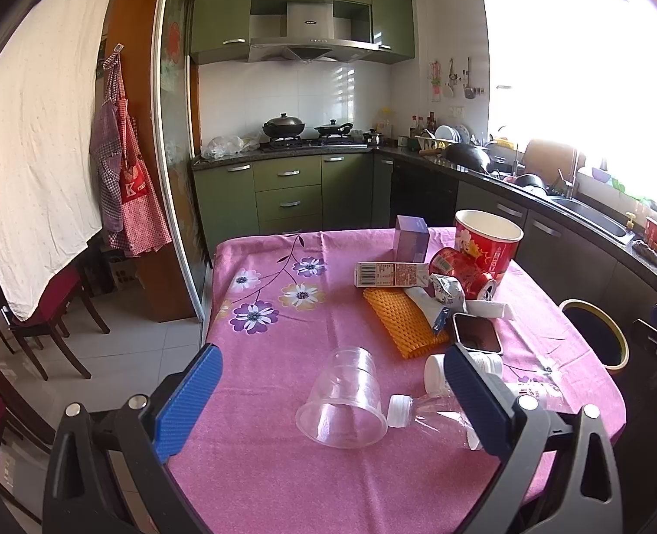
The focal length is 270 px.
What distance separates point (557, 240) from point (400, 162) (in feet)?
3.529

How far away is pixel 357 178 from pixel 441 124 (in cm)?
80.0

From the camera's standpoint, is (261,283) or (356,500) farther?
(261,283)

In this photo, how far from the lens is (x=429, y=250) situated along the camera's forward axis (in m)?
0.533

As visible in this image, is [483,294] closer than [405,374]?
No

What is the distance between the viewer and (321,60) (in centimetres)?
177.4

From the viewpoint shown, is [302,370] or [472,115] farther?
[472,115]

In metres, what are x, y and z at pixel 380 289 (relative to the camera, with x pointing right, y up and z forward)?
(0.078, -0.033, 0.392)

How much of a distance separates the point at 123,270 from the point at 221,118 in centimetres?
140.5

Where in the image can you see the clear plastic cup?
[343, 404]

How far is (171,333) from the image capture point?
1290 mm

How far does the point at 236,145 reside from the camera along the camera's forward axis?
1.756m

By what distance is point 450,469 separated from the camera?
17.3 centimetres

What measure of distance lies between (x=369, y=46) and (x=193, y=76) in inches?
53.12

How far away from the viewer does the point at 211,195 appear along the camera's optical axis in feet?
5.297

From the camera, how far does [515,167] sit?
3.610ft

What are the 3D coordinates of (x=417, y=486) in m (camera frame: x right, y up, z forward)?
(0.077, -0.191, 0.164)

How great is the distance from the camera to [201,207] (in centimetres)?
162.7
